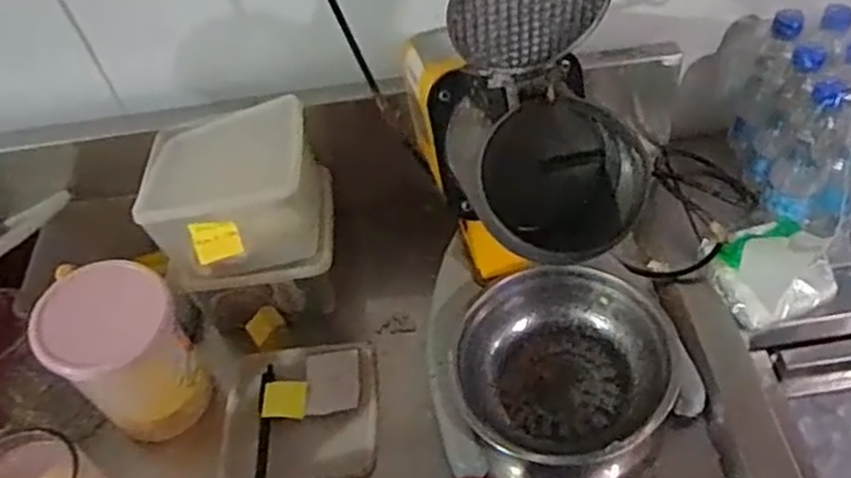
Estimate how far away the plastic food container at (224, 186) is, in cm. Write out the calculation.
Edge pixels: (131, 210), (332, 210)
Actual span ≈ 18.5 cm
Span in pixels = 332 - 131 = 201 px
Focal length ≈ 750 px
Depth = focal length × actual span / span in pixels = 750 × 18.5 / 201 = 69.0 cm
